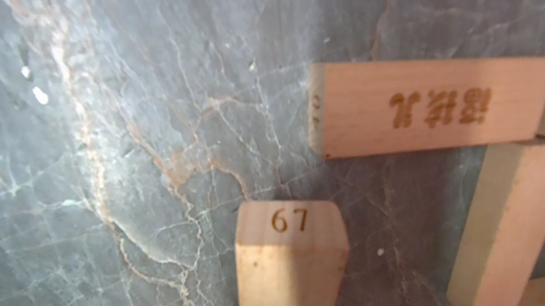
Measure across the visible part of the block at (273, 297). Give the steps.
True span: about 2.5 cm
Edge pixels: (238, 297), (336, 297)
Span in pixels = 336 - 238 = 98 px
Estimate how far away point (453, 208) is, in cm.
11.3
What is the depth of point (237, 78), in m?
0.082
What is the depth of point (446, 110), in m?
0.082
